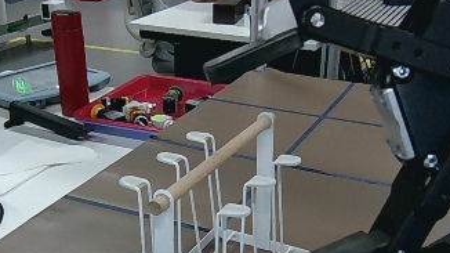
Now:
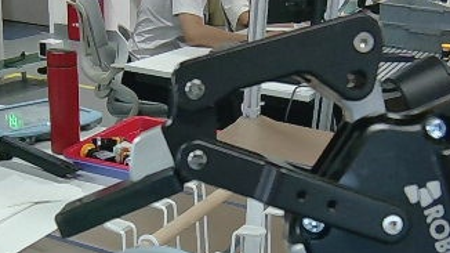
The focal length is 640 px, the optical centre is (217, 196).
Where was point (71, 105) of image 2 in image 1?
[78, 67]
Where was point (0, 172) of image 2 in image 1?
[13, 137]
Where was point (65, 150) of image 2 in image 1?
[75, 112]
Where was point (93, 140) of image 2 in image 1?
[102, 100]
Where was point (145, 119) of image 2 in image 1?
[152, 77]
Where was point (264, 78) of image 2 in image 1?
moved
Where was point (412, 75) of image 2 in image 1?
moved
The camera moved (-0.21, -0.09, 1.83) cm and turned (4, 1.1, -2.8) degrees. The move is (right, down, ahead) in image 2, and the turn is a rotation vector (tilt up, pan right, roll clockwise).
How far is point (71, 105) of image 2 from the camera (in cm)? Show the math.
Match in image 1: (78, 67)
Lens distortion: small
With the camera's turn undone = (78, 67) rotated by (-4, -1.1, 2.8) degrees = (72, 106)
Disparity in x = 72 - 71 = 1 px, too small to triangulate
Estimated depth ≈ 136.0 cm
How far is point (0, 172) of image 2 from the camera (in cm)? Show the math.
Match in image 1: (13, 137)
Lens distortion: small
With the camera's turn undone = (13, 137) rotated by (-4, -1.1, 2.8) degrees = (2, 171)
Disparity in x = 2 - 0 = 2 px, too small to triangulate
Estimated depth ≈ 128.7 cm
